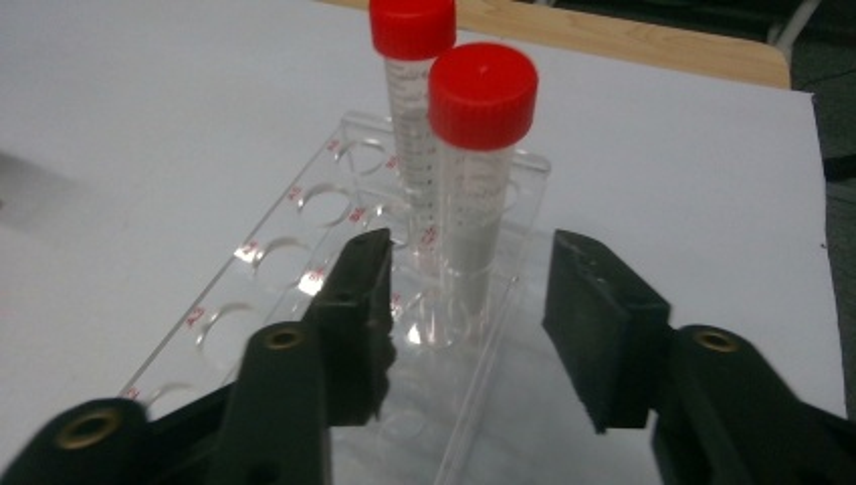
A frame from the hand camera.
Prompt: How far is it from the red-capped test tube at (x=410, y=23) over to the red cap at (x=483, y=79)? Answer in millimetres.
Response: About 30 mm.

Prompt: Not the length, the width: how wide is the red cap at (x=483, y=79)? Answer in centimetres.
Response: About 1.9 cm.

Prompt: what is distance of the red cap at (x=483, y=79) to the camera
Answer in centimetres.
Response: About 7.9 cm.

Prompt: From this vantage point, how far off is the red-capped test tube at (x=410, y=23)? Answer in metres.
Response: About 0.098 m.

